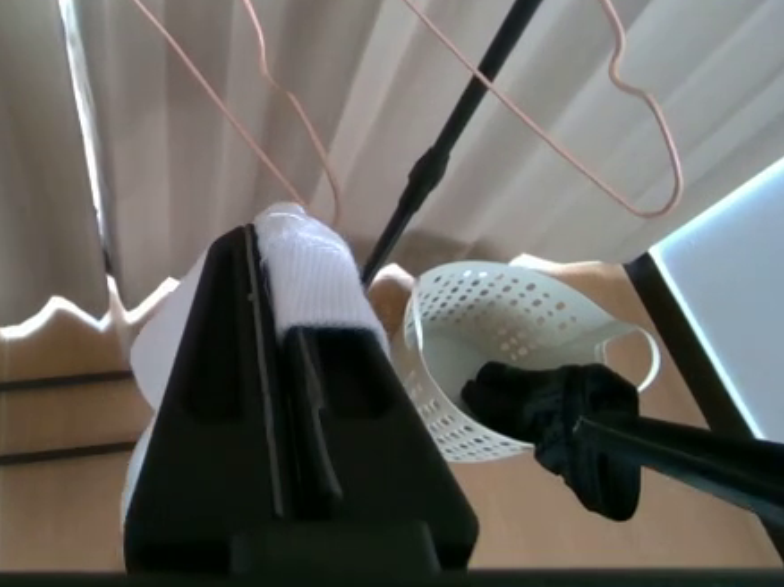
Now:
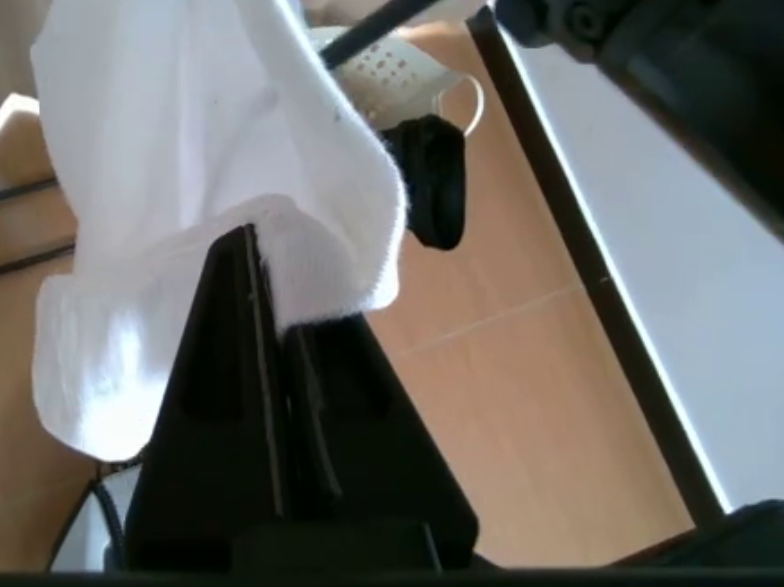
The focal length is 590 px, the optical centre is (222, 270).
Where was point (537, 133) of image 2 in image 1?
[720, 397]
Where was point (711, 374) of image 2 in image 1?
out of view
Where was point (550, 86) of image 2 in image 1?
[734, 348]
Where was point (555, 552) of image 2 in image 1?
out of view
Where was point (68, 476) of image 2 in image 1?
out of view
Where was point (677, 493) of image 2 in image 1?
out of view
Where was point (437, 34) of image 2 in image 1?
[594, 278]
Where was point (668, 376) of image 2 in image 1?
out of view
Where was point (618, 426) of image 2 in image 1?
out of view
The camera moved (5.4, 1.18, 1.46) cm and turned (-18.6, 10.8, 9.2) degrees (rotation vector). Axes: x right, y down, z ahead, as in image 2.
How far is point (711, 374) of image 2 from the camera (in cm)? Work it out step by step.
Match in image 1: out of view, so can't triangulate
Estimated depth: about 133.3 cm
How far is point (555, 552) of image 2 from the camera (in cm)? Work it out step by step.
Match in image 1: out of view, so can't triangulate
Estimated depth: about 132.8 cm
